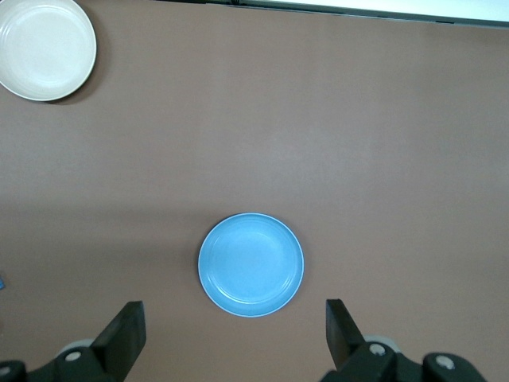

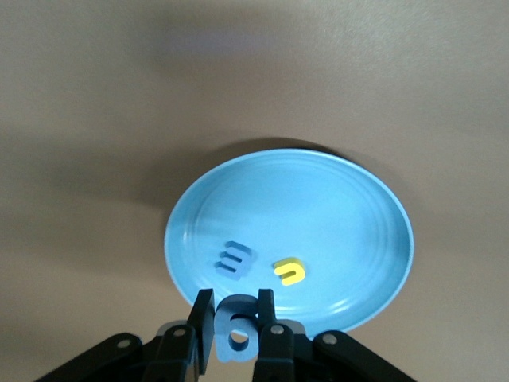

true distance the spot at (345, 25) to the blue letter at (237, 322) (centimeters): 17.8
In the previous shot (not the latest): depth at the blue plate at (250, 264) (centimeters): 59.0
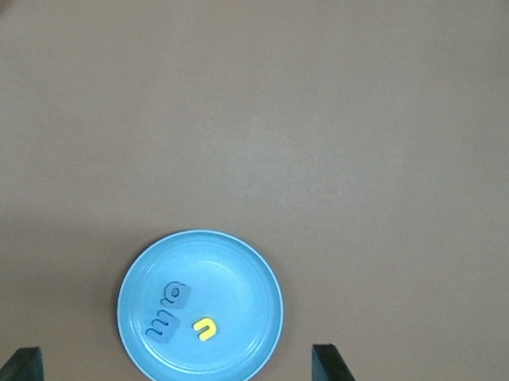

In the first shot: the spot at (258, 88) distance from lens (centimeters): 58.5
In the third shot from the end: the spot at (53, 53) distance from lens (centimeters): 56.7
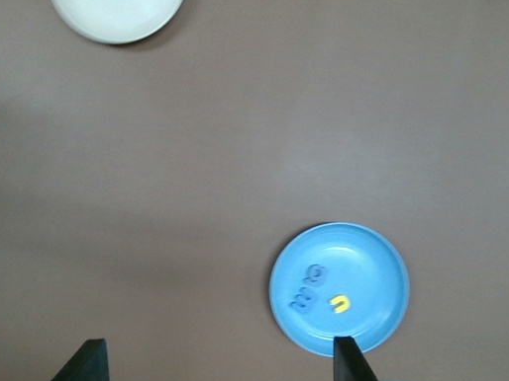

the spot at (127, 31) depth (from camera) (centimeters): 55.6
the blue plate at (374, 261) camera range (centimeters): 56.1
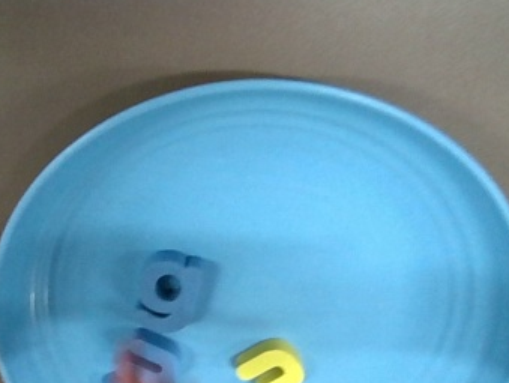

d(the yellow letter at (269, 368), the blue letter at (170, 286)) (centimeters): 5.5
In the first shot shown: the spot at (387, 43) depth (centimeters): 58.9
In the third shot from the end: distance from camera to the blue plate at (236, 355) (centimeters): 55.6
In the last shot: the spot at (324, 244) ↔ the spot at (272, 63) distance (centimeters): 6.6
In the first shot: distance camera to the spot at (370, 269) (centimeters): 60.1
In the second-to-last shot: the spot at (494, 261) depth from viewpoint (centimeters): 57.0
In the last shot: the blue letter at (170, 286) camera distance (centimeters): 22.0
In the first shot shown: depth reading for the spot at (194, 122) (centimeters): 58.4
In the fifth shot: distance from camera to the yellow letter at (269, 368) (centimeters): 23.5
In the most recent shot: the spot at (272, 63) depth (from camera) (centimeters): 19.4
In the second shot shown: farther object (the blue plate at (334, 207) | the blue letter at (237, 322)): blue plate
